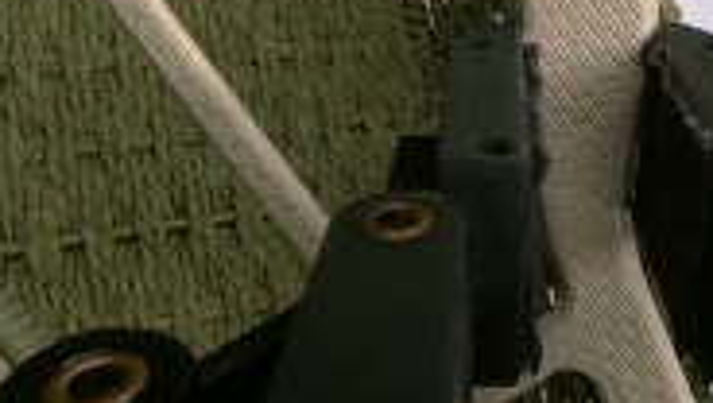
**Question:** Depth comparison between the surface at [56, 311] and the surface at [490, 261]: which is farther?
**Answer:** The surface at [56, 311]

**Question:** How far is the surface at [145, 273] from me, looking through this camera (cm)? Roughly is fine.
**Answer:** 23 cm

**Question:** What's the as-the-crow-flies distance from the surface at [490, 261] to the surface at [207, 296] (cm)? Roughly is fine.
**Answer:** 17 cm

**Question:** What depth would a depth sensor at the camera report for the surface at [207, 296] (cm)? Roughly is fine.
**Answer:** 24 cm

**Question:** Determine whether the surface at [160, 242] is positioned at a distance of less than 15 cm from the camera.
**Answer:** No

